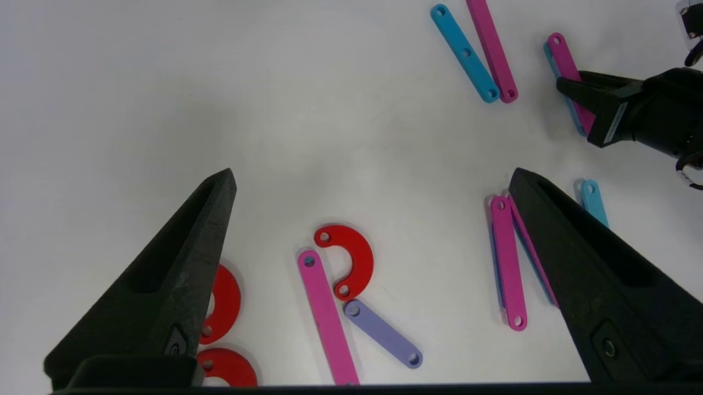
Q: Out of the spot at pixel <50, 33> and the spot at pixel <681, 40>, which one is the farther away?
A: The spot at pixel <681, 40>.
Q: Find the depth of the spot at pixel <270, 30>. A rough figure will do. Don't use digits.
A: Three hundred forty-seven millimetres.
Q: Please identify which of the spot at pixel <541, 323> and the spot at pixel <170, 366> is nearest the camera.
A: The spot at pixel <170, 366>.
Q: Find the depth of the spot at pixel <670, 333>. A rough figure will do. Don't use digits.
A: Sixty-eight millimetres.
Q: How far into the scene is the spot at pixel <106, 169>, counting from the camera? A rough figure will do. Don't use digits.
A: Three hundred millimetres.
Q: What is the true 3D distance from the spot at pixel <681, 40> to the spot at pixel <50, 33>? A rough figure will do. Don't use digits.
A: Seven hundred one millimetres.
